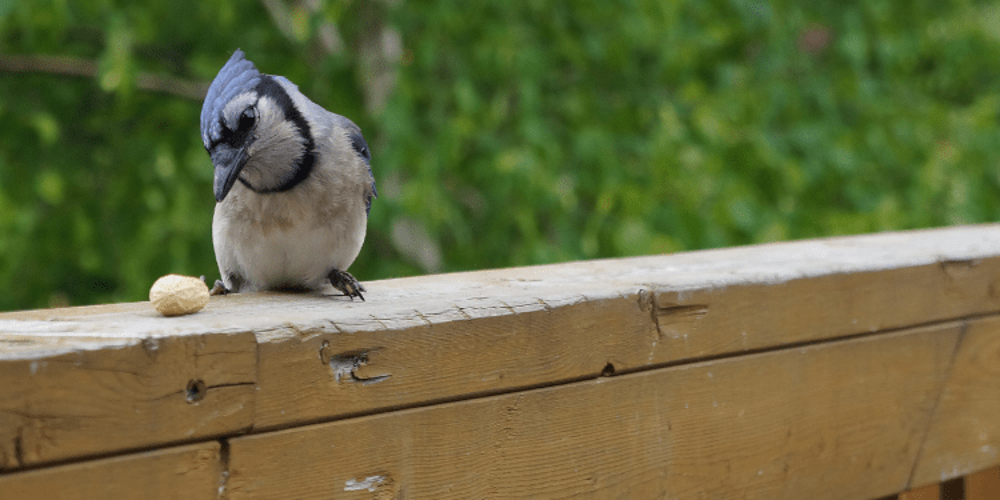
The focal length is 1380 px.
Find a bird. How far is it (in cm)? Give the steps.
Position in the image: (284, 186)
Edges: (239, 50), (314, 290)
Size in the image = √((314 − 239)² + (290 − 50)²) = 251 px
Real size ≈ 12.5 cm
Depth = focal length × real size / size in the image = 1380 × 12.5 / 251 = 68.7 cm
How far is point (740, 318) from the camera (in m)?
0.610
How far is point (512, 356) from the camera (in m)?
0.556
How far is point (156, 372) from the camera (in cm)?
48.4
